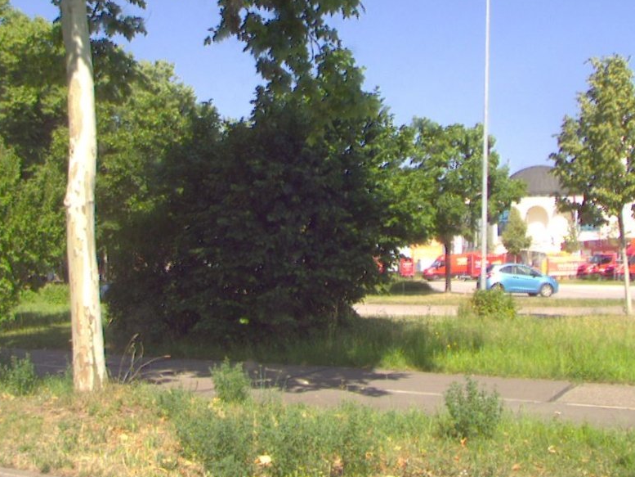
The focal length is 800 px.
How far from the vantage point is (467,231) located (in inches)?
1388

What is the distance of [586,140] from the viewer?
811 inches

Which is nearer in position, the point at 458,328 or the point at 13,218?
the point at 458,328

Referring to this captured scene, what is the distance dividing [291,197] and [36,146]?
44.4 metres

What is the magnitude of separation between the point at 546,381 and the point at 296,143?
18.8ft

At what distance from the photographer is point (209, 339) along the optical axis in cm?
1581

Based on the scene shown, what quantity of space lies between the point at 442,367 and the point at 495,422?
5.65 metres

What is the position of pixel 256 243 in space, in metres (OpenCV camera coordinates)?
(-1.11, 0.09, 14.28)

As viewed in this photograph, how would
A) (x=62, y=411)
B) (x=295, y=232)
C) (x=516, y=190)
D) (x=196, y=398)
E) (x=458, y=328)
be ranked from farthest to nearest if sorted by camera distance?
(x=516, y=190) → (x=458, y=328) → (x=295, y=232) → (x=196, y=398) → (x=62, y=411)

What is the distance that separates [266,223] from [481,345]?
4403mm

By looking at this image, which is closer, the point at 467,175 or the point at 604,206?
the point at 604,206

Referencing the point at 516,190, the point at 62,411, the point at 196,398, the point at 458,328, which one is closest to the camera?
the point at 62,411

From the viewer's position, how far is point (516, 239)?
75.9 meters

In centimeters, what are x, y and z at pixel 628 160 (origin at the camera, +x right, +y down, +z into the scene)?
(756, -180, 2089)

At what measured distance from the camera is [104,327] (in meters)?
8.11

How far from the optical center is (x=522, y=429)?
25.7 feet

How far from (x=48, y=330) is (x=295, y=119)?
9.57 metres

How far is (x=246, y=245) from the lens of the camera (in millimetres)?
14365

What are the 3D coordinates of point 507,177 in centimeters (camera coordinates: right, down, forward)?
(857, -264, 3834)

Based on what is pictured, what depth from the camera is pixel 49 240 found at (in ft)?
68.0

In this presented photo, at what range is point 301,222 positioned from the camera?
1442cm

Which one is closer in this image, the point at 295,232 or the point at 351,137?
the point at 295,232

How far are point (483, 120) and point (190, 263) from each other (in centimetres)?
1969
